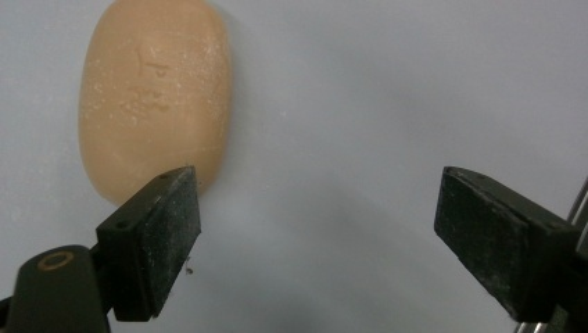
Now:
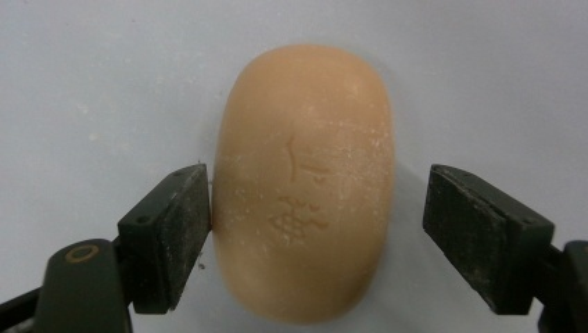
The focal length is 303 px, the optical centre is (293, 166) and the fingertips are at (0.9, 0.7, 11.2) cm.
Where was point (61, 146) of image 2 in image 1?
out of view
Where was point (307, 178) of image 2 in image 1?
[151, 72]
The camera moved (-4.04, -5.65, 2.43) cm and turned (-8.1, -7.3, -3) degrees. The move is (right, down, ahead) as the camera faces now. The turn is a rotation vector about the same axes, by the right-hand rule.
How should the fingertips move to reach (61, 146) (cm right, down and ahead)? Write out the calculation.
Match in image 1: out of view, so can't triangulate
Estimated depth ≈ 12.0 cm
Right of the camera = (x − centre x) × depth ÷ focal length = (61 − 293) × 12.0 ÷ 303 = -9.2 cm
Down from the camera = (y − centre y) × depth ÷ focal length = (146 − 166) × 12.0 ÷ 303 = -0.8 cm
From the fingertips = (right, down, depth) − fingertips = (-9.2, -0.8, 12.0) − (0.9, 0.7, 11.2) = (-10.1, -1.5, 0.8) cm
If I closed now, would that point be between the fingertips? no
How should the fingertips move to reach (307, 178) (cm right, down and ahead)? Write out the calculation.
Match in image 1: (151, 72)
Lens distortion: small
With the camera's turn undone = (151, 72) rotated by (8.1, 7.3, 3) degrees = (195, 22)
Parallax in y = 22 − 178 = -156 px
Pixels from centre = 22 − 166 = -144 px
Depth = (focal length × move down − pixels from centre × move ahead) ÷ parallax = (303 × (-5.65) − (-144) × 2.43) ÷ (-156) = (-1711.95 − (-349.92)) ÷ (-156) = -1362.03 ÷ (-156) = 8.7 cm
Right of the camera = (x − centre x) × depth ÷ focal length = (307 − 293) × 8.7 ÷ 303 = 0.4 cm
Down from the camera = (y − centre y) × depth ÷ focal length = (178 − 166) × 8.7 ÷ 303 = 0.3 cm
From the fingertips = (right, down, depth) − fingertips = (0.4, 0.3, 8.7) − (0.9, 0.7, 11.2) = (-0.5, -0.4, -2.5) cm
If I closed now, would that point be between the fingertips? maybe
